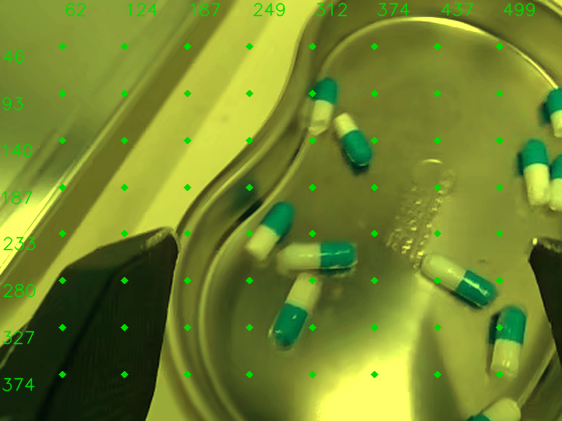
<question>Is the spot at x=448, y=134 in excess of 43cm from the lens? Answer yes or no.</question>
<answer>no</answer>
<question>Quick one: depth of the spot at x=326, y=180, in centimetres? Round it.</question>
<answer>17</answer>
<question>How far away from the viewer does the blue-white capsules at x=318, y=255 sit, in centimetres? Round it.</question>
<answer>15</answer>
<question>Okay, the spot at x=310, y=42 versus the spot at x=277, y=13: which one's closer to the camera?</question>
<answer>spot at x=310, y=42</answer>
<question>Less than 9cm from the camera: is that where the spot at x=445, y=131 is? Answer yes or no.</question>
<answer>no</answer>
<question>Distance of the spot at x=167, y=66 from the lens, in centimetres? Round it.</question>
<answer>19</answer>
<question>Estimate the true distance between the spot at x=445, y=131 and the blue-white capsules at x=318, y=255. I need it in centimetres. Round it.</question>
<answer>7</answer>
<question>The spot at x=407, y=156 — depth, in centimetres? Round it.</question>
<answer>17</answer>
